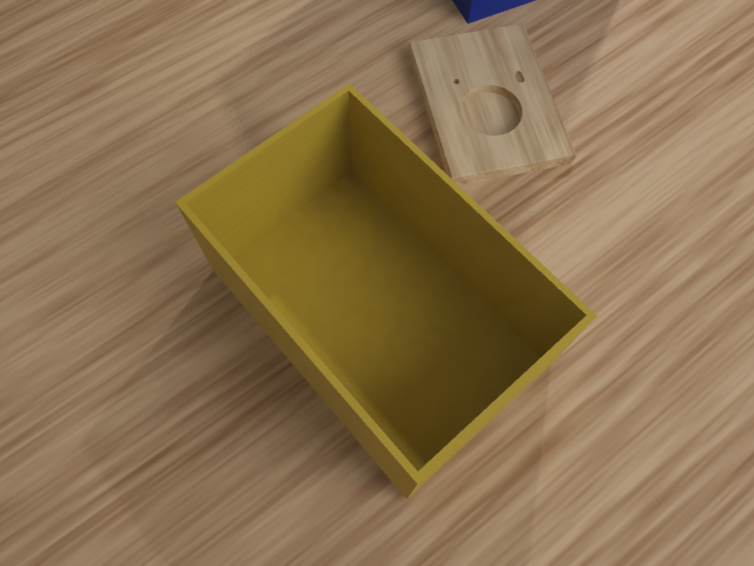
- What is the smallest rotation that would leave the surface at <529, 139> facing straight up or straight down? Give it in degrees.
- Approx. 0°.
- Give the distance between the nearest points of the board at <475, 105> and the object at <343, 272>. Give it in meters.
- Approx. 0.04 m.
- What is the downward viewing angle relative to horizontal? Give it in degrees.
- Approx. 67°.
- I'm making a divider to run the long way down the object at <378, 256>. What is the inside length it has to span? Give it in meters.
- Approx. 0.16 m.
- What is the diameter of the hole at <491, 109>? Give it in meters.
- Approx. 0.04 m.
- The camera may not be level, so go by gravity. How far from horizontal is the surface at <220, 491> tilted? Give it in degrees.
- Approx. 0°.
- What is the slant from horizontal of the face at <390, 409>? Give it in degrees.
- Approx. 0°.
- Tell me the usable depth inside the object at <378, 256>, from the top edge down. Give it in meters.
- Approx. 0.07 m.
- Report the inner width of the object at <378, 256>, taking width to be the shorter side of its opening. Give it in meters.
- Approx. 0.10 m.
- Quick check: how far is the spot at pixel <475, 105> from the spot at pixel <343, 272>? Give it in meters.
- Approx. 0.15 m.
